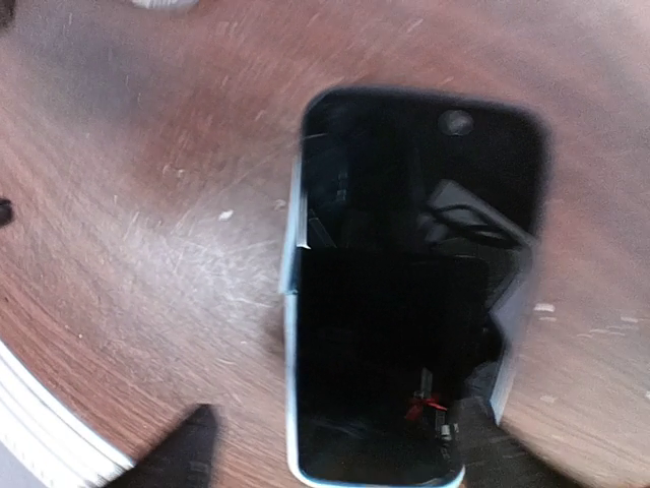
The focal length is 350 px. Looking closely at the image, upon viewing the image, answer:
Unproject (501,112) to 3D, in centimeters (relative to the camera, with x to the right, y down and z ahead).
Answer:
(5.8, -4.4, 10.2)

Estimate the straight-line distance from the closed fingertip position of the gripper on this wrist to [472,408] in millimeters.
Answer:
40

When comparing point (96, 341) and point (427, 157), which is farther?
point (96, 341)

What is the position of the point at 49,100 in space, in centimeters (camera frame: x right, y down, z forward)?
(-13.4, -6.8, 11.7)

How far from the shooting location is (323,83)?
0.350ft

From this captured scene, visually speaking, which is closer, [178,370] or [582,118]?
[582,118]

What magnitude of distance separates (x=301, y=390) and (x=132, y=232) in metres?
0.09

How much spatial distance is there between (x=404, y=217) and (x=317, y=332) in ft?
0.17

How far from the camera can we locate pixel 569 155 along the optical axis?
0.333ft

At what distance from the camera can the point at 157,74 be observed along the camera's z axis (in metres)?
0.11

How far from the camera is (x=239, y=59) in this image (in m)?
0.11

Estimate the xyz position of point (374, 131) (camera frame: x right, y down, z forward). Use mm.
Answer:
(14, -36, 107)

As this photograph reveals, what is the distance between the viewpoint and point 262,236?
0.382 feet

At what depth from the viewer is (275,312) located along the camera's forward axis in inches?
4.74

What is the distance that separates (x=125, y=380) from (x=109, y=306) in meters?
0.04

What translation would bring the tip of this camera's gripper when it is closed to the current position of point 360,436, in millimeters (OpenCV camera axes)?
(11, 25, 33)

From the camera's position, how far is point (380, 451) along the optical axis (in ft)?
0.41

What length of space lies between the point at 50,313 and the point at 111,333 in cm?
4.5

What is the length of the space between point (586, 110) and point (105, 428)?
0.27 meters

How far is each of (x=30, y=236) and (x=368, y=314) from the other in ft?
0.55

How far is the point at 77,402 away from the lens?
0.466ft

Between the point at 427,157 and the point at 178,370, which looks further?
the point at 178,370

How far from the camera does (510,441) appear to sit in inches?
2.55

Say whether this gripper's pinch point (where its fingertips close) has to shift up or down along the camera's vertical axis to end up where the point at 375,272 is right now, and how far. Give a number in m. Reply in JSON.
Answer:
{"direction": "up", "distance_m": 0.044}

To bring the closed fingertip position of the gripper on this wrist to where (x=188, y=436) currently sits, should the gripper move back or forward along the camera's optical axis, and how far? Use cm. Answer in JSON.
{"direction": "back", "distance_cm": 2.0}
